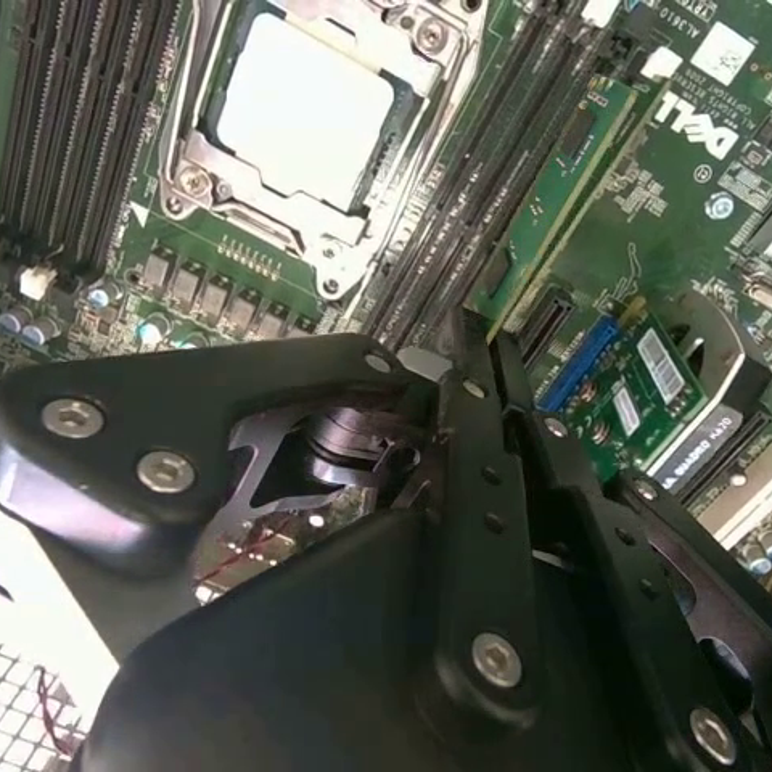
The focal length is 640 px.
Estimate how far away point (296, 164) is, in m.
0.189
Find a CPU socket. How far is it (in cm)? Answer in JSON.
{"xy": [312, 116], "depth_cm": 18.2}
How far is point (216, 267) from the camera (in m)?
0.215
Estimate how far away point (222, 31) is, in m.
0.175
